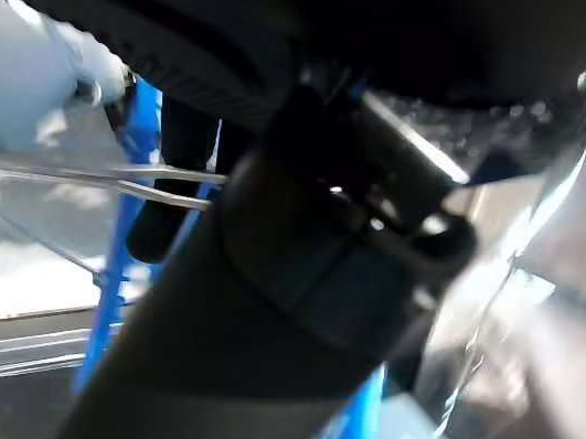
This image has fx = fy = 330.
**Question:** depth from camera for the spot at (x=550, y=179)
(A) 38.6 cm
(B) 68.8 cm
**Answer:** B

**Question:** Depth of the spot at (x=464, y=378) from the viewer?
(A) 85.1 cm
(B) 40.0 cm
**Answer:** A

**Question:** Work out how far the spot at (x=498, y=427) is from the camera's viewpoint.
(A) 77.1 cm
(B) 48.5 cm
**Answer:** A

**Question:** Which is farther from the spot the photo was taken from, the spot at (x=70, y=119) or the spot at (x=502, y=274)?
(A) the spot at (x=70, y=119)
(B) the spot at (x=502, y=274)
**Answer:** B

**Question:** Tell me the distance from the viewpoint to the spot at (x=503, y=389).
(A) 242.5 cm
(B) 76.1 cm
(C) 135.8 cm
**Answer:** B

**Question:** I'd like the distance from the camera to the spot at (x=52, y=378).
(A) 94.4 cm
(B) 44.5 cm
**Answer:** B

